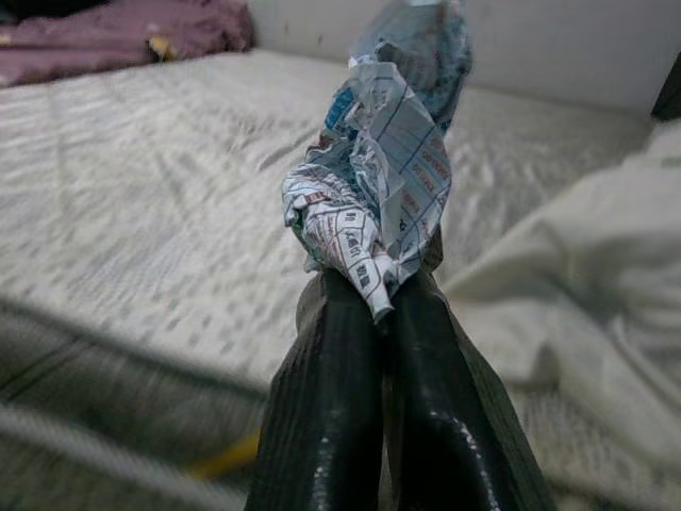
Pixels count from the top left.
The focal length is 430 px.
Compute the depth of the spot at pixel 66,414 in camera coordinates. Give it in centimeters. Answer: About 26.3 centimeters
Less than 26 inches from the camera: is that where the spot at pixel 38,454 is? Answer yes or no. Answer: Yes
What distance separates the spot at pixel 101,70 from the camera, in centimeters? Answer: About 88.1 centimeters
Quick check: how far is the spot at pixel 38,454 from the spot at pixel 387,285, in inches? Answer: About 12.1 inches
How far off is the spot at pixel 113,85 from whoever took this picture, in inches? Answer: About 31.2 inches
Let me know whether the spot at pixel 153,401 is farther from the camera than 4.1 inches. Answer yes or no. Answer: Yes
